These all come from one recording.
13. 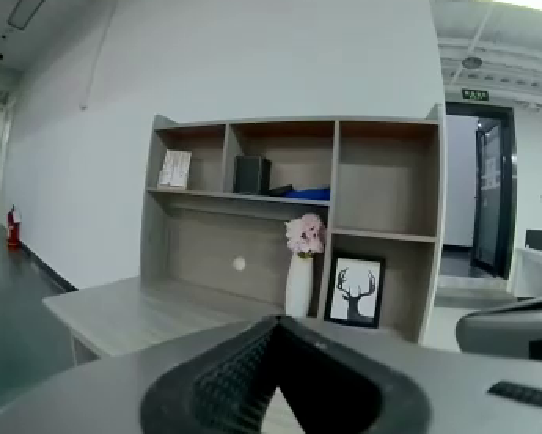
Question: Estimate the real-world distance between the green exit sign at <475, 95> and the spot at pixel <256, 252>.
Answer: 298.0cm or so.

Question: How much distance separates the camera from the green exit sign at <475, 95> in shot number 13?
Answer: Estimated at 195.1cm.

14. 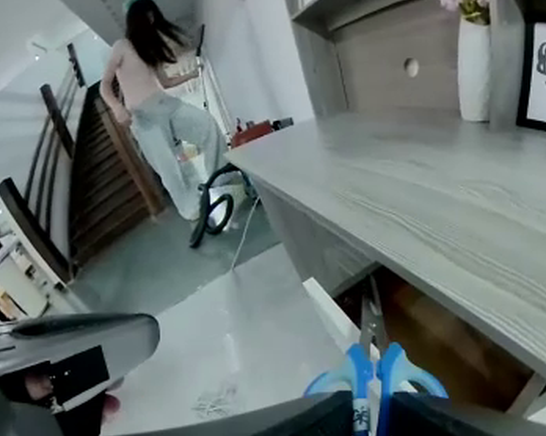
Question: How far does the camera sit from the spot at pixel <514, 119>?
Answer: It's roughly 26.7cm from the lens.

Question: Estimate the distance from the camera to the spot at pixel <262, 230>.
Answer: Roughly 130.2cm.

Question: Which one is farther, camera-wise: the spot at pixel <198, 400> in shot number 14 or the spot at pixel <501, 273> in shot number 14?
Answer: That's the spot at pixel <198, 400> in shot number 14.

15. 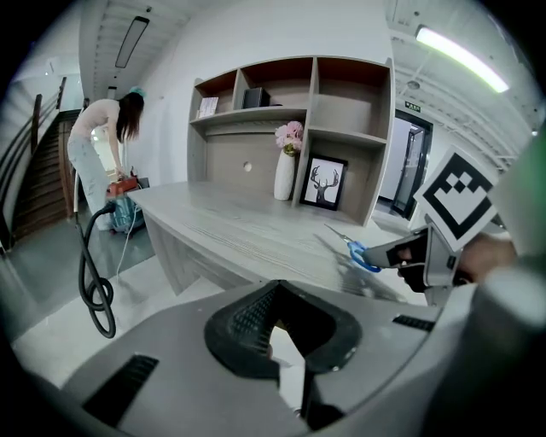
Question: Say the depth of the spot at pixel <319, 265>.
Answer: Around 19.5cm.

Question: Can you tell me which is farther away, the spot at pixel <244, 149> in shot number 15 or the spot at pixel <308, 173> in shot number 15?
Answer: The spot at pixel <244, 149> in shot number 15.

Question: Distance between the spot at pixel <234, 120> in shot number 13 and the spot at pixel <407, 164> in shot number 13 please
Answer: About 50.5cm, straight-line.

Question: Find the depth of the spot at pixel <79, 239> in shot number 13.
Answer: Estimated at 126.9cm.

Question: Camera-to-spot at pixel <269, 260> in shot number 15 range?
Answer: It's roughly 19.3cm from the lens.

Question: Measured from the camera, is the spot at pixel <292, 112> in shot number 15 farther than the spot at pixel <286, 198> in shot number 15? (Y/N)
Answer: N.

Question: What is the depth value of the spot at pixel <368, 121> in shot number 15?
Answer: I'd say 35.2cm.

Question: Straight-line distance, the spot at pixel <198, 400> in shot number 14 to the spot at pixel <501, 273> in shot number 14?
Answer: My estimate is 86.6cm.

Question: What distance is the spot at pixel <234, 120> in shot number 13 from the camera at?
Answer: That's 63.8cm.

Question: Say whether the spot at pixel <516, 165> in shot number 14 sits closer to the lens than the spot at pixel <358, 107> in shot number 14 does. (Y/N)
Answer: Y.

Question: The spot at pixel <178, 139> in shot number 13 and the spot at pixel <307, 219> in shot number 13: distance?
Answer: They're about 57.4cm apart.

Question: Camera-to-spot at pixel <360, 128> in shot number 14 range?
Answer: The spot at pixel <360, 128> in shot number 14 sits about 49.3cm away.

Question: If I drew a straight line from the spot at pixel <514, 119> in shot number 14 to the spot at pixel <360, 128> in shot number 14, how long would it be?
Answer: Best guess: 30.7cm.

